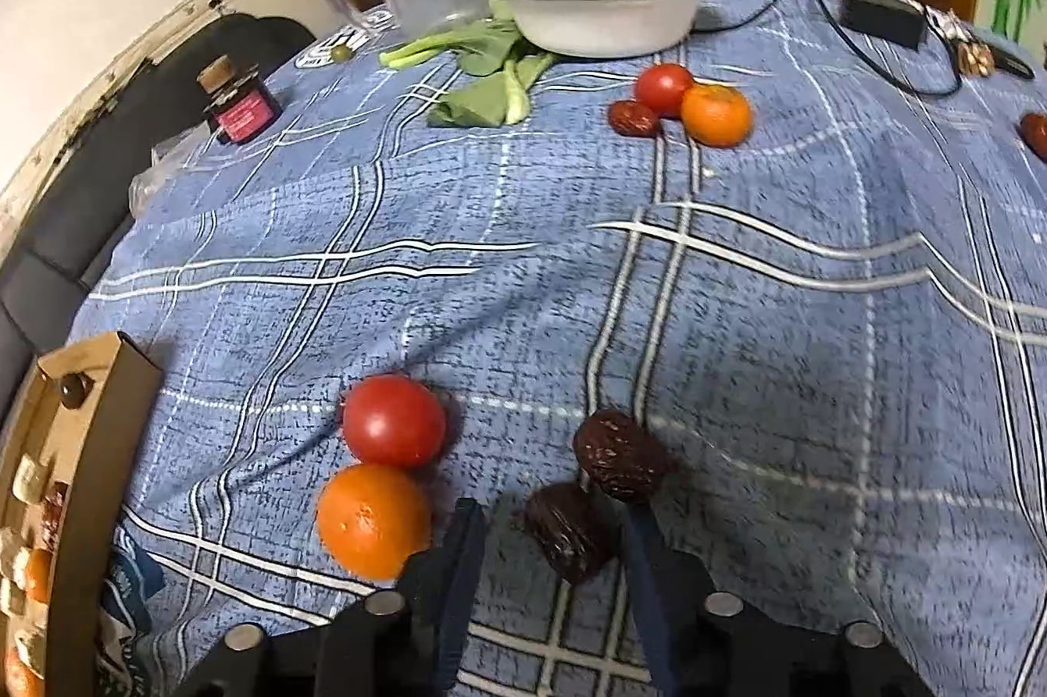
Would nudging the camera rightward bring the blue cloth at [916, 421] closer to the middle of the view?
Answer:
yes
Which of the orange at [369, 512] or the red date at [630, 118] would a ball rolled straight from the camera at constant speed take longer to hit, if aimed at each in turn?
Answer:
the red date
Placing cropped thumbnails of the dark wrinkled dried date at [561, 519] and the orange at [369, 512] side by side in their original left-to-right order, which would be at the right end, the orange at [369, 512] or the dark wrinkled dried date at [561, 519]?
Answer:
the dark wrinkled dried date
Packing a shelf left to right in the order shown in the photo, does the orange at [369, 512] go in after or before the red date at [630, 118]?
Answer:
before
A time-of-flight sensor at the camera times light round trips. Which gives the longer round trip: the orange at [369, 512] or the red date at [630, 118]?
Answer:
the red date
